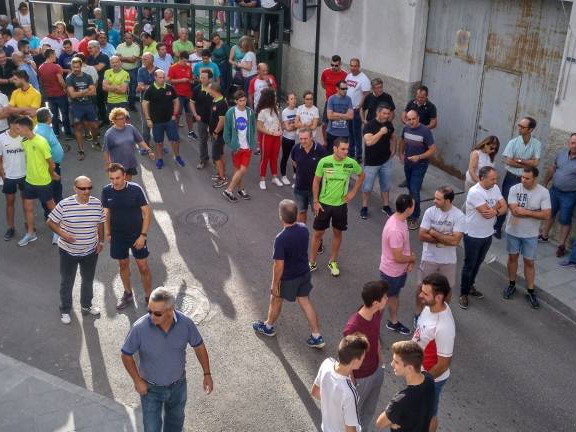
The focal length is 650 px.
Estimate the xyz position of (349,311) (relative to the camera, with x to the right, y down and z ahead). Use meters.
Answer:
(0.74, 1.16, 7.84)

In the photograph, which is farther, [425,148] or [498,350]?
[425,148]

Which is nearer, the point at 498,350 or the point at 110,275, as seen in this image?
the point at 498,350

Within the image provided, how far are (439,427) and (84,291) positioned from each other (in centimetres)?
418

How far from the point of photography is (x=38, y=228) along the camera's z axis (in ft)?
32.1

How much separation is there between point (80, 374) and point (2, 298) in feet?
6.59

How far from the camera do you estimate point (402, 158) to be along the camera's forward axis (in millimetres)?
10434

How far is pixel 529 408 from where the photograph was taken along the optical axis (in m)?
6.24

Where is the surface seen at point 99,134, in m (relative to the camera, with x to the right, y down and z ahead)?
(-4.11, -1.78, 14.17)

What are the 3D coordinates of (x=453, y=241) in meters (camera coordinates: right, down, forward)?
(1.79, 0.28, 6.99)

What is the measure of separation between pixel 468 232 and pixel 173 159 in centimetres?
694

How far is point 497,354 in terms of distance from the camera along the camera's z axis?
706cm

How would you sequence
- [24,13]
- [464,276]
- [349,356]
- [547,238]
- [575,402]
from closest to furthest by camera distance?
[349,356]
[575,402]
[464,276]
[547,238]
[24,13]

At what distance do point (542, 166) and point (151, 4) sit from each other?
1003cm

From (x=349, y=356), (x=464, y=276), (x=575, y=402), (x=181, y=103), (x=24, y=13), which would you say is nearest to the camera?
(x=349, y=356)

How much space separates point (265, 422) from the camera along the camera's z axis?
19.6 feet

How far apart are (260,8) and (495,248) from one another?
31.9 ft

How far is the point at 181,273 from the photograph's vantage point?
8587 mm

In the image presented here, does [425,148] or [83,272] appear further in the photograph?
[425,148]

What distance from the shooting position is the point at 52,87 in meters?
12.9

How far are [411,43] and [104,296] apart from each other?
7734 mm

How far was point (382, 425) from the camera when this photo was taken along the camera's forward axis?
4.43 m

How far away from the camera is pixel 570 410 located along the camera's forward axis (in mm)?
6241
